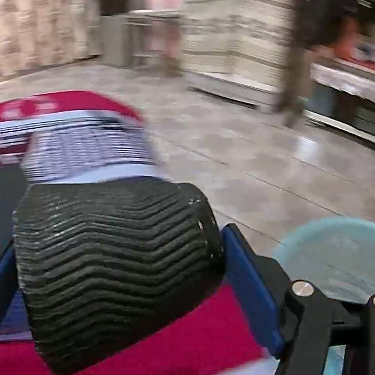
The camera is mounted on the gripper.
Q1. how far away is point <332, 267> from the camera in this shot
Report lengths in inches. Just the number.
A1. 15.1

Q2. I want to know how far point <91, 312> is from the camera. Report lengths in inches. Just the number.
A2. 3.4

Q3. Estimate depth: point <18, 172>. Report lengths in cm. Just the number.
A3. 33.0

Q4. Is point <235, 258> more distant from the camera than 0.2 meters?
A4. No

